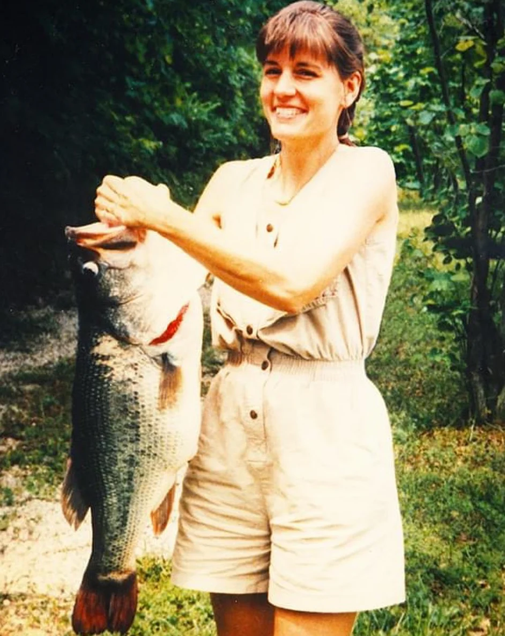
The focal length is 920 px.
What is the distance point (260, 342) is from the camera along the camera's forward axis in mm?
2109

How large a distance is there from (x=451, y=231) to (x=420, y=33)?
1.44 metres

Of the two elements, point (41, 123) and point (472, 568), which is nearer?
point (472, 568)

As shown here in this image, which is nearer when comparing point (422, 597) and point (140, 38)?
point (422, 597)

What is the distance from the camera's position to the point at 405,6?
6.43 metres

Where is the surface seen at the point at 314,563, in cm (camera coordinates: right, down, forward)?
(14, 55, 207)

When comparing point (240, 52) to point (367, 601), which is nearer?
point (367, 601)

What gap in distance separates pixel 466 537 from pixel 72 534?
183 centimetres

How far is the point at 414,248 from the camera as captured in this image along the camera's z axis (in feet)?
18.1

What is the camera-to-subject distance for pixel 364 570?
2088mm

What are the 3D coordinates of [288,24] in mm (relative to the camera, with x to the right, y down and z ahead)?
(79, -650, 2043)

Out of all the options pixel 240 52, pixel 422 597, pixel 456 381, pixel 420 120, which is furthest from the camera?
pixel 240 52

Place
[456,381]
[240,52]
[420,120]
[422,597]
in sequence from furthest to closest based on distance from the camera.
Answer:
[240,52] → [456,381] → [420,120] → [422,597]

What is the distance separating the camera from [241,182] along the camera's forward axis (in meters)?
2.23

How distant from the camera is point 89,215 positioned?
6.43 m

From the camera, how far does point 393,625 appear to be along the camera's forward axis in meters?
3.58

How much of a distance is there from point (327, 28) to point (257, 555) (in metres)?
1.23

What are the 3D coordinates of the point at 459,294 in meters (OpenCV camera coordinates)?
(1.24, -0.14, 5.54)

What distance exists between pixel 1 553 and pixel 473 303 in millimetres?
2935

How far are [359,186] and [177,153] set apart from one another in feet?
16.7

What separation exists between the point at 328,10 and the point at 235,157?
6.28 metres

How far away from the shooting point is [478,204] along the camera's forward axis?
209 inches

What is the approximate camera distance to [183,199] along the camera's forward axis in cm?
679
